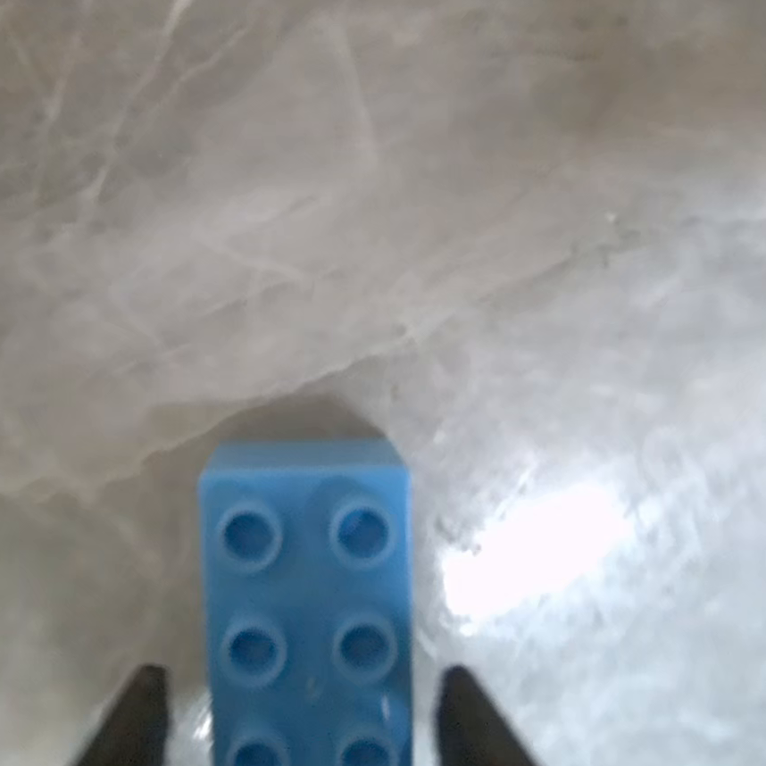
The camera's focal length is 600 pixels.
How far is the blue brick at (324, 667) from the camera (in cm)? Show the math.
Actual span: about 3.1 cm
Edge pixels: (208, 670), (410, 665)
Apparent span = sqrt((410 - 208)^2 + (670 - 665)^2) = 202 px
Distance = focal length * actual span / apparent span = 600 * 3.1 / 202 = 9.2 cm
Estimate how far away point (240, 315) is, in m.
0.11
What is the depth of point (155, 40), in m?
0.10
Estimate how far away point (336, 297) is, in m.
0.11
